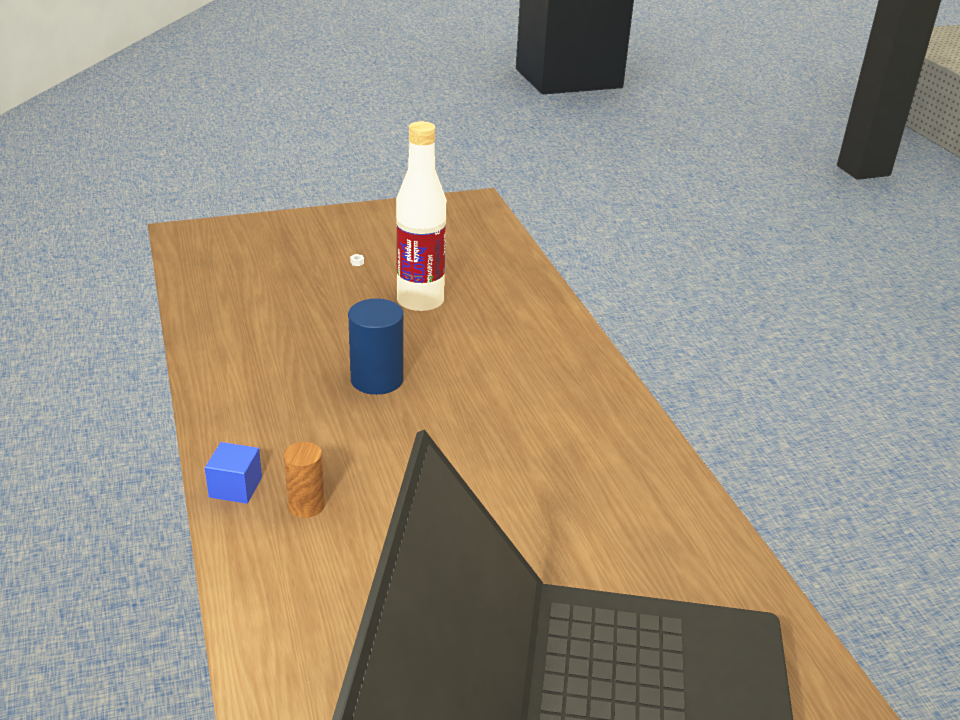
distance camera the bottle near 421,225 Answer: About 1.23 meters.
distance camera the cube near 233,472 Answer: About 0.97 meters.
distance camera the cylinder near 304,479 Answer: About 0.96 meters.
